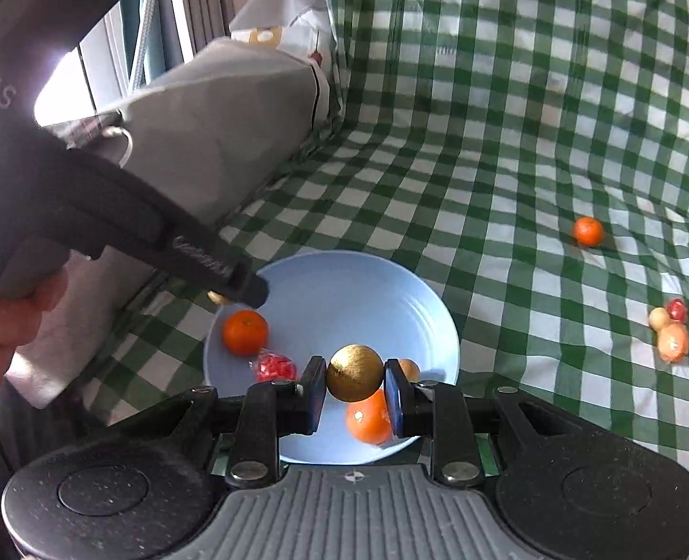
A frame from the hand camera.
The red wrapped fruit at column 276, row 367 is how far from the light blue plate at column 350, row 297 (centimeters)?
9.7 cm
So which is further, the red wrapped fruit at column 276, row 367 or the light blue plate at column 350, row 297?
the light blue plate
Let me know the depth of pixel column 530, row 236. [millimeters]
367 mm
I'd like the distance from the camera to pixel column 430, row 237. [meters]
0.377 m
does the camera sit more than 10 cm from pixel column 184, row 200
yes
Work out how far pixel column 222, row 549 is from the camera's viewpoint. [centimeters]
3.8 cm
